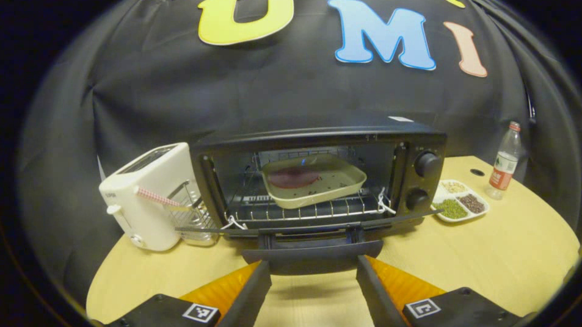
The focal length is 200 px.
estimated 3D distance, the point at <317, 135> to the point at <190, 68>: 0.507m
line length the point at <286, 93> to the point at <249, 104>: 0.108m
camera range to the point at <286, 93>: 0.514m
